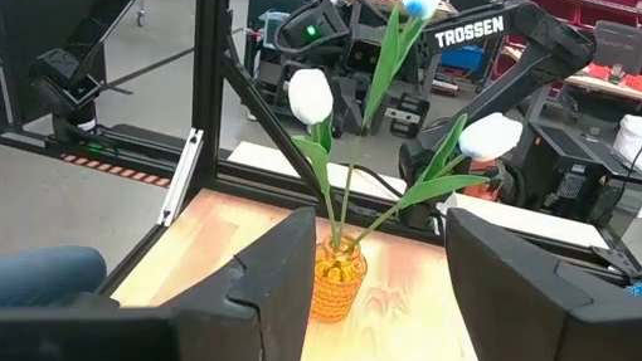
Operator: What is the forward (approach-axis) distance from the jaw tips to the broad green leaf located at (x=382, y=79)?
[a] 7.7 inches [b] 13.1 inches
Robot: b
Operator: So if I just push forward from here, do I pass within 0.61 inches of the broad green leaf located at (x=382, y=79)?
[a] Yes [b] No
Robot: b
